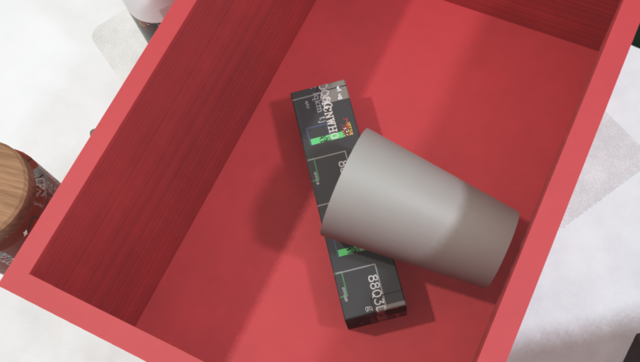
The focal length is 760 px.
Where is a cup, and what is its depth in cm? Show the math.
Position in the image: (417, 213)
Endpoints: (339, 179), (506, 251)
Size in the image = sqrt((506 - 339)^2 + (251 - 179)^2) = 182 px
True size: about 11.2 cm
Depth = focal length * true size / size in the image = 760 * 11.2 / 182 = 46.8 cm
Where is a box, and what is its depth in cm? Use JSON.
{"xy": [326, 161], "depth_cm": 56.1}
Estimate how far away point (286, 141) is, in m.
0.61
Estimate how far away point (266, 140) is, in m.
0.61
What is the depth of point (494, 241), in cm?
46.9
